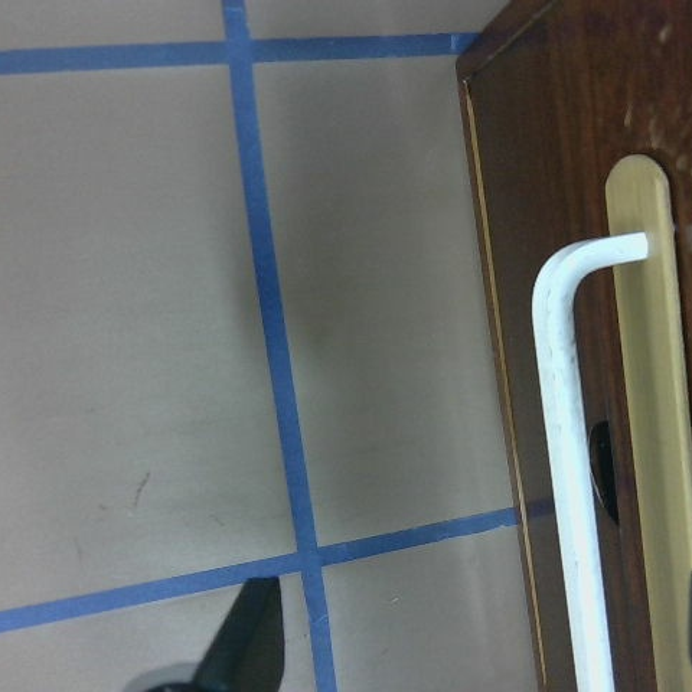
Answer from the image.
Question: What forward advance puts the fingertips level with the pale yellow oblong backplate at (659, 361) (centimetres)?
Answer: Looks like 3.4 cm.

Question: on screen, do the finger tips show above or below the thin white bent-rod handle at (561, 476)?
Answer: In the shot, the finger tips are below the thin white bent-rod handle at (561, 476).

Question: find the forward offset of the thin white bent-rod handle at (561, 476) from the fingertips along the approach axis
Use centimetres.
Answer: 3.1 cm.

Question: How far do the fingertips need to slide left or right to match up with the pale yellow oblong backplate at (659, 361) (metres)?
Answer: My estimate is 0.052 m right.

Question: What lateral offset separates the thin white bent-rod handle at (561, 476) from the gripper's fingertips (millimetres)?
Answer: 25 mm right to line up with the thin white bent-rod handle at (561, 476).

